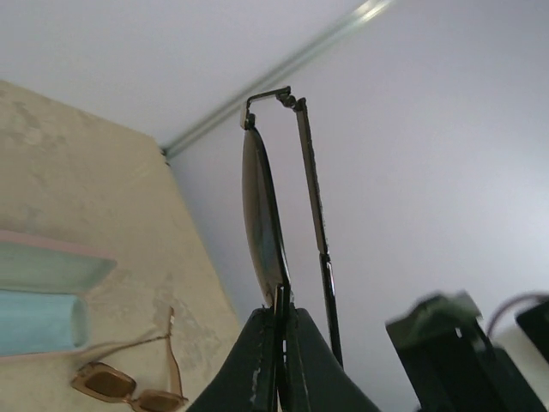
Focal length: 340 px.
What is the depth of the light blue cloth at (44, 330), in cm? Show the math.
Actual span ≈ 6.5 cm
Edges: (44, 293), (44, 352)
Span in the image = 352 − 293 = 59 px
Distance from the camera = focal length × actual span / span in the image = 340 × 6.5 / 59 = 37.5 cm
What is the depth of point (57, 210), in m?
0.465
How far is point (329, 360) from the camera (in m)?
0.062
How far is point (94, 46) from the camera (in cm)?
52.7
